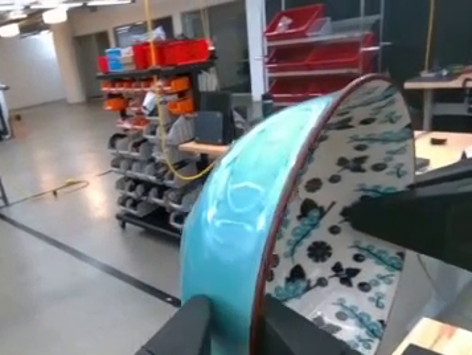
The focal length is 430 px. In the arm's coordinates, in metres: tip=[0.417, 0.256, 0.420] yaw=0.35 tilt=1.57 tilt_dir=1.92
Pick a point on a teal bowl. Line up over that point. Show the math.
Teal bowl: pixel (273, 243)
Going straight down, the gripper lands at: (234, 317)
Offset right in the image ~ 0.009 m
Offset up in the image ~ -0.011 m, ignoring height (the point only appears above the landing spot because of the viewpoint)
Image right, in the arm's axes = (cos(yaw), sin(yaw)) = (cos(0.35), sin(0.35)) = (0.939, 0.343)
Image up, in the arm's axes = (-sin(yaw), cos(yaw)) = (-0.343, 0.939)
Move = offset right * image right + offset up * image up = 0.009 * (0.939, 0.343) + (-0.011) * (-0.343, 0.939) = (0.012, -0.007) m
Goal = tip + move = (0.417, 0.256) + (0.012, -0.007) = (0.429, 0.249) m
Length of the move = sqrt(0.012**2 + (-0.007)**2) = 0.014 m
Lined up to begin with (within 0.02 m)? 0.014 < 0.02, so yes
